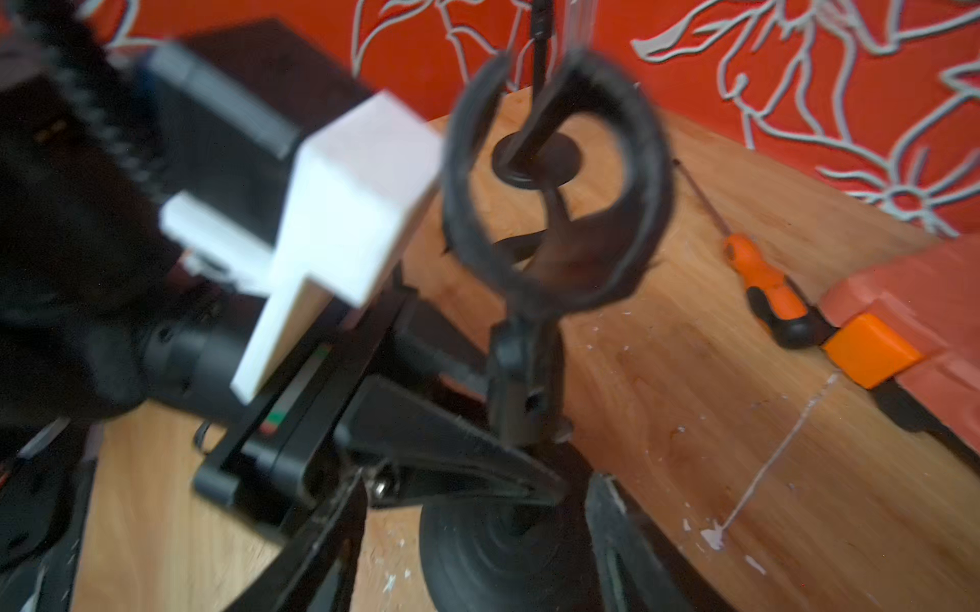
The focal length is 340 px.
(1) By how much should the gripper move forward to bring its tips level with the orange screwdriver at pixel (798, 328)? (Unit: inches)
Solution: 5.9 in
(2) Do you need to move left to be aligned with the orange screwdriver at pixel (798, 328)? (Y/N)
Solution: N
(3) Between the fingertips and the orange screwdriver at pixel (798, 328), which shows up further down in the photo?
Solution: the fingertips
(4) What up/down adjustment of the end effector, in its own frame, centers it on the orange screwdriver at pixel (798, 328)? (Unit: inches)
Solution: down: 1.5 in
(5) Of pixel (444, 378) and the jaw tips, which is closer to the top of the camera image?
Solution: pixel (444, 378)
